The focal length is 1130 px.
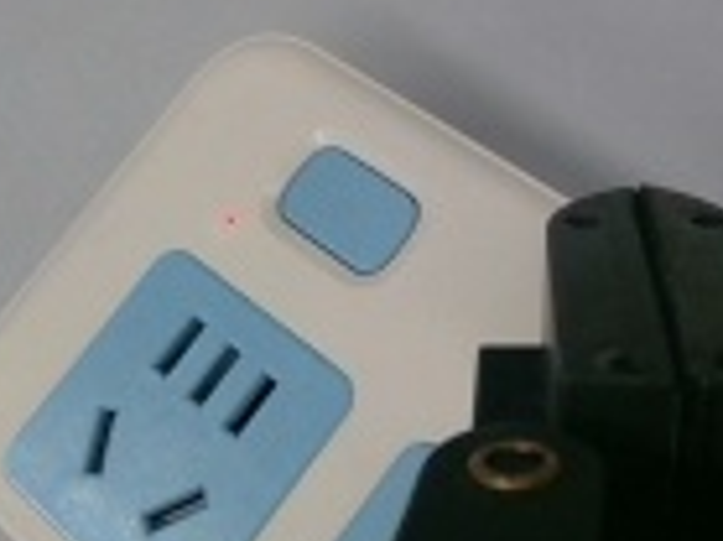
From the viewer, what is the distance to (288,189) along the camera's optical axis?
14.2 centimetres

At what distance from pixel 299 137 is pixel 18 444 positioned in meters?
0.050

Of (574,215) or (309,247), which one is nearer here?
(574,215)

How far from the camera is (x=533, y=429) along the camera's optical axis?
0.243 ft

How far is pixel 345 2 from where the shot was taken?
7.21 inches

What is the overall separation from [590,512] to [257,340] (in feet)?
0.248

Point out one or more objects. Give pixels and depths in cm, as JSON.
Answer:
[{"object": "blue socket", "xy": [179, 423], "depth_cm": 13.8}]

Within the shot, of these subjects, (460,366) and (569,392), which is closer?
(569,392)

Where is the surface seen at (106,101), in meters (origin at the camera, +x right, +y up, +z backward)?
(-0.042, 0.029, -0.196)

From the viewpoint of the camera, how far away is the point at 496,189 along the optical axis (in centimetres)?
13.1

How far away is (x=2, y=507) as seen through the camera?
14.4 cm

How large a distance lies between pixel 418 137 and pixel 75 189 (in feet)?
0.251

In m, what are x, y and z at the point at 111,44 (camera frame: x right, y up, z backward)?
(-0.042, 0.039, -0.199)

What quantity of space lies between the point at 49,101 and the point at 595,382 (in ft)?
0.484

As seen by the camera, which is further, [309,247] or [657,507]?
[309,247]

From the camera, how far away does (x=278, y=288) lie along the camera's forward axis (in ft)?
0.453

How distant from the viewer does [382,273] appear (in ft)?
0.438

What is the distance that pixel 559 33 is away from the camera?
167 millimetres
